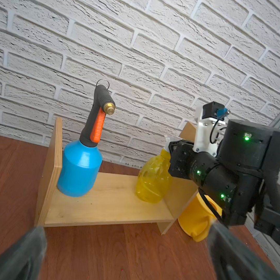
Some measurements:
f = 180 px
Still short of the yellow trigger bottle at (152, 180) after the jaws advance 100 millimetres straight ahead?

yes

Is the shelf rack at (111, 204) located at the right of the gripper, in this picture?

no

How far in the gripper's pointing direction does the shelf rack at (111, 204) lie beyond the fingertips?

25.9 centimetres

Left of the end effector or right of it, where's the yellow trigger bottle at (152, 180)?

right

